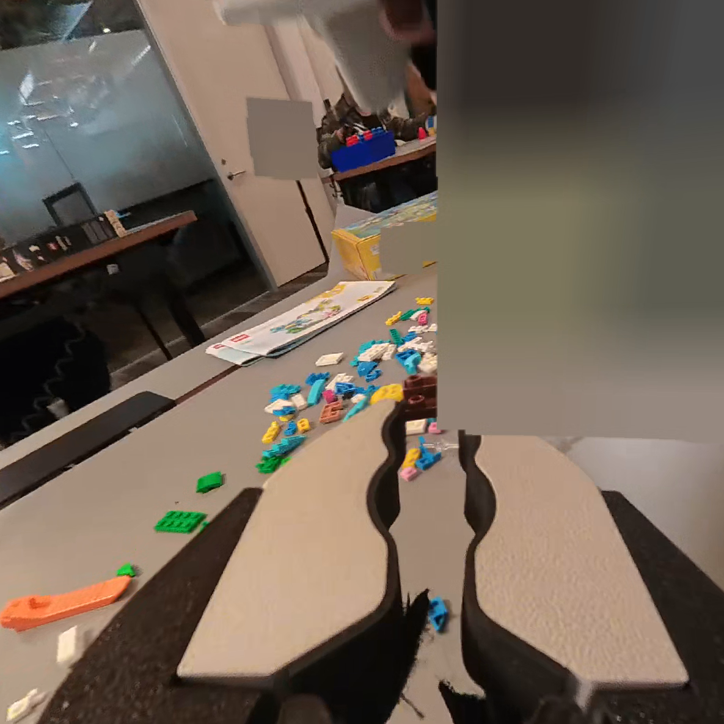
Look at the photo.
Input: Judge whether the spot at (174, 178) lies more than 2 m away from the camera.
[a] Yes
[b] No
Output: [a]
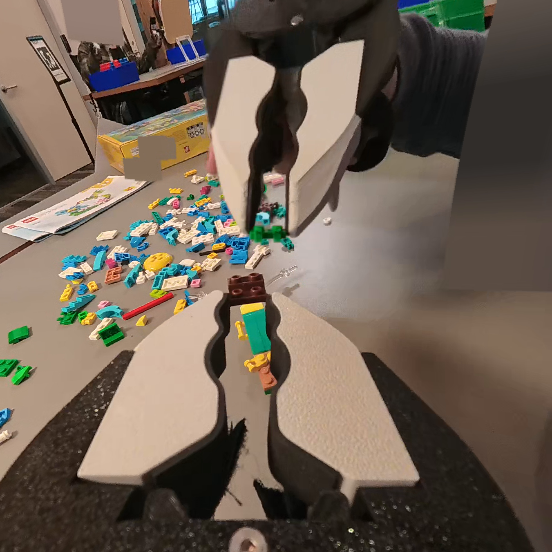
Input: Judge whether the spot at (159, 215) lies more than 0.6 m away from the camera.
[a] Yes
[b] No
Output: [b]
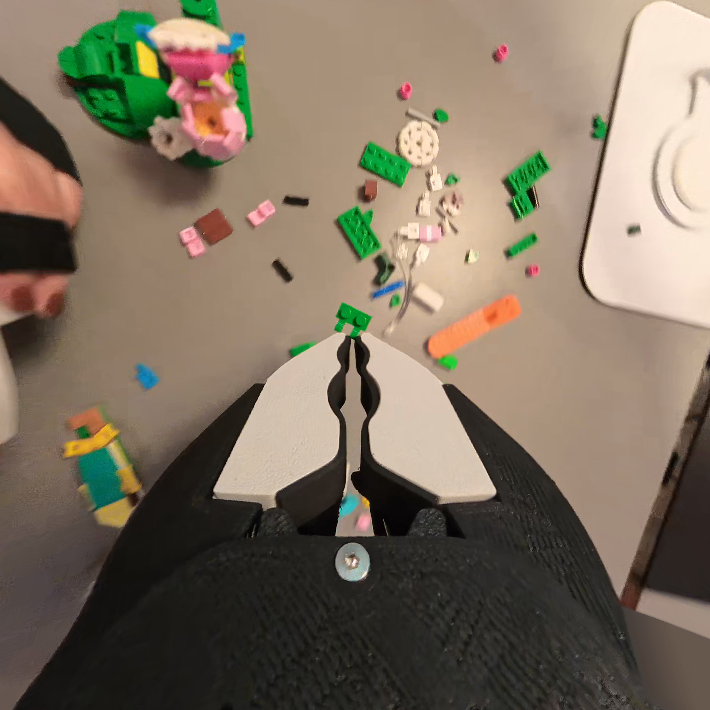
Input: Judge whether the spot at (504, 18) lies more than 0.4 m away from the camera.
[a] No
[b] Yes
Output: [a]
